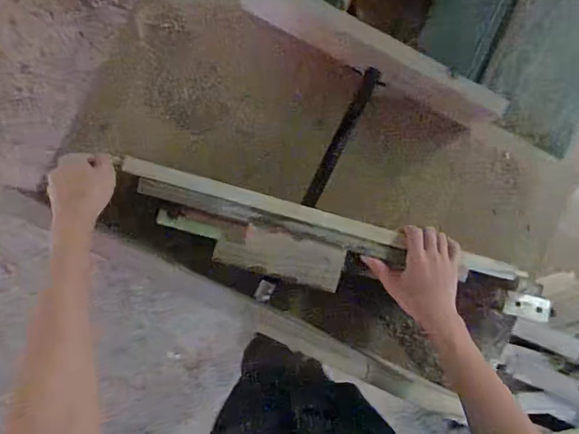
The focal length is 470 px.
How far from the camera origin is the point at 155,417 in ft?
4.958

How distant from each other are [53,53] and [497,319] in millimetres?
1584

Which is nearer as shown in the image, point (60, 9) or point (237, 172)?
point (237, 172)

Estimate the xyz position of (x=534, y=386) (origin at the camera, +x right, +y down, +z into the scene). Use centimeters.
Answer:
(84.8, 58.7, 158.6)

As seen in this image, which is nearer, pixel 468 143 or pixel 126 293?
pixel 468 143

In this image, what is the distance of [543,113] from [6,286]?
1540 mm

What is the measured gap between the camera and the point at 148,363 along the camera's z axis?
1.528 metres

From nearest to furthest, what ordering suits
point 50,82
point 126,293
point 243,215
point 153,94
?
point 243,215 < point 153,94 < point 126,293 < point 50,82

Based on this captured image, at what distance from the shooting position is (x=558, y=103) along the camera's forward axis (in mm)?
811

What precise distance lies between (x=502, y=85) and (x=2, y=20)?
1537 millimetres

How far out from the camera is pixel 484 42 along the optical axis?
81.0 centimetres

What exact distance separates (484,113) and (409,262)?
0.287 meters

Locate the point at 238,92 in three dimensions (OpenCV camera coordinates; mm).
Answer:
(-81, -202, 771)

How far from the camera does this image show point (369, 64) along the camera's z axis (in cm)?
73.8

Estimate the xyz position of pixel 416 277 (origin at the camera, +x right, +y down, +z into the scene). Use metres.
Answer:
(0.182, 0.086, 0.667)

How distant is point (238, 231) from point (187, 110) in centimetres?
22.8

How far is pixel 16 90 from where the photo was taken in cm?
161.7

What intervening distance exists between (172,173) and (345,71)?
0.310 metres

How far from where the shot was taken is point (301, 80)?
2.482 ft

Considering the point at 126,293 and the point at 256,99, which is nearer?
the point at 256,99

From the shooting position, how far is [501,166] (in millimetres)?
782

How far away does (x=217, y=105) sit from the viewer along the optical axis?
77.2cm

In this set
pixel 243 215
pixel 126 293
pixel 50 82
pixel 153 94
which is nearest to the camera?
pixel 243 215
